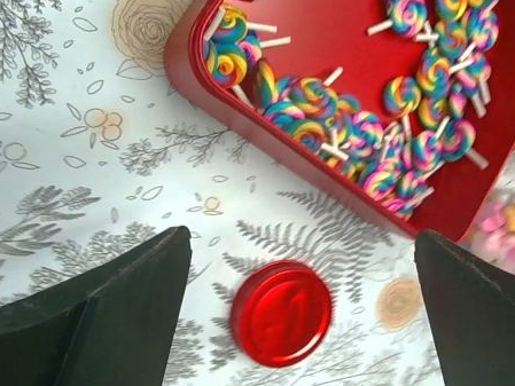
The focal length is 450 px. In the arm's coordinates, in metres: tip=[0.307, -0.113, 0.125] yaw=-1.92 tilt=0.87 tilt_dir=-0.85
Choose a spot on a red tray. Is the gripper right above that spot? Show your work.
Red tray: at (324, 2)
Where the gripper would land: (206, 192)
Offset right in the picture ≈ 0.067 m
Offset up in the picture ≈ 0.104 m
Picture right, in the arm's axes = (cos(yaw), sin(yaw)) = (cos(-1.92), sin(-1.92)) = (-0.342, -0.940)
Picture up, in the arm's axes = (-sin(yaw), cos(yaw)) = (0.940, -0.342)
Move = offset right × picture right + offset up × picture up = 0.067 × (-0.342, -0.940) + 0.104 × (0.940, -0.342) = (0.075, -0.099) m
Goal = tip + move = (0.307, -0.113) + (0.075, -0.099) = (0.382, -0.212) m
Length of the move = √(0.075² + (-0.099)²) = 0.124 m
Lined up (within 0.02 m)? 0.124 ≥ 0.02, so no
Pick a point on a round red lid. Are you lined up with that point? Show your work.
Round red lid: at (283, 307)
Where the gripper would land: (206, 192)
Offset right in the picture ≈ 0.041 m
Offset up in the picture ≈ -0.069 m
Picture right, in the arm's axes = (cos(yaw), sin(yaw)) = (cos(-1.92), sin(-1.92)) = (-0.342, -0.940)
Picture up, in the arm's axes = (-sin(yaw), cos(yaw)) = (0.940, -0.342)
Move = offset right × picture right + offset up × picture up = 0.041 × (-0.342, -0.940) + (-0.069) × (0.940, -0.342) = (-0.079, -0.015) m
Goal = tip + move = (0.307, -0.113) + (-0.079, -0.015) = (0.228, -0.128) m
Length of the move = √((-0.079)² + (-0.015)²) = 0.080 m
Lined up (within 0.02 m)? 0.080 ≥ 0.02, so no
